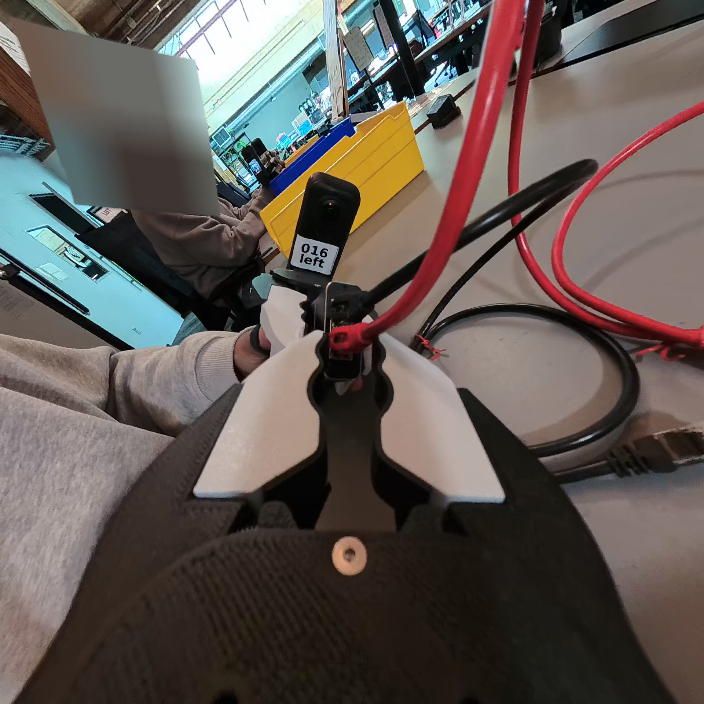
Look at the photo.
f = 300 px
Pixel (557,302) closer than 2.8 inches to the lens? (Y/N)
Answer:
N
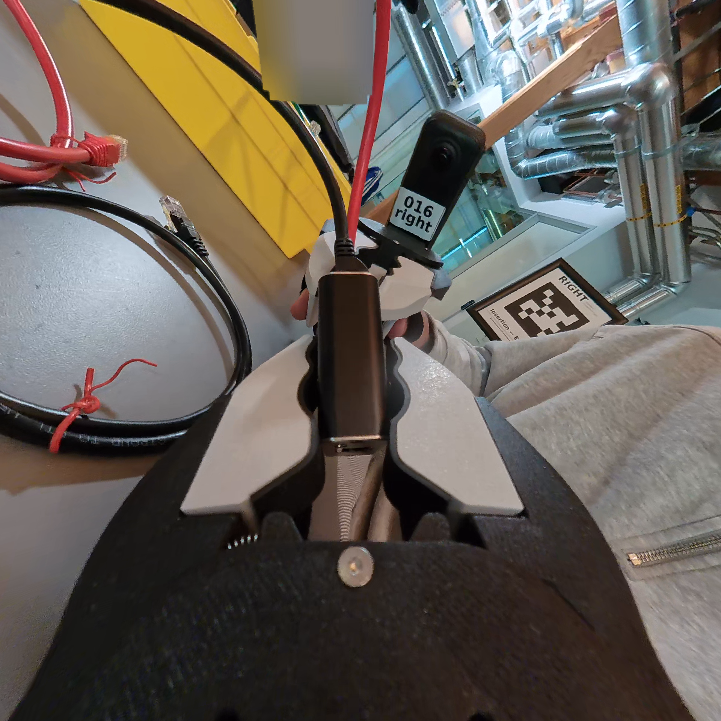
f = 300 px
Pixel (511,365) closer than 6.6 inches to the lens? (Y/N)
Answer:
N
